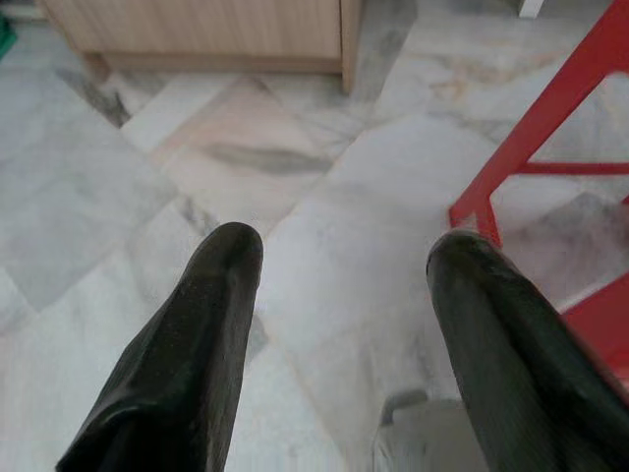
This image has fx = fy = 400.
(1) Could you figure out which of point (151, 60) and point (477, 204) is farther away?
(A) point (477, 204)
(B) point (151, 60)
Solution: (B)
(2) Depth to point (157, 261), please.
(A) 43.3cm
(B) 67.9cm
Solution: (B)
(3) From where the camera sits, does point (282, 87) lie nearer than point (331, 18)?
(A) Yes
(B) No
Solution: (B)
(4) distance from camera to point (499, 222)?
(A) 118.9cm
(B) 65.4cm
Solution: (B)
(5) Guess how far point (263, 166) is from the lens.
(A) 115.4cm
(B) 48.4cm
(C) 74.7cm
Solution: (C)
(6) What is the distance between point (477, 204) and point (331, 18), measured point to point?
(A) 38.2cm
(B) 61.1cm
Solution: (A)
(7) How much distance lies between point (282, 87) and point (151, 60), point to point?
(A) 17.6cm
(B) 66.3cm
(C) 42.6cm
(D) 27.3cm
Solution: (D)
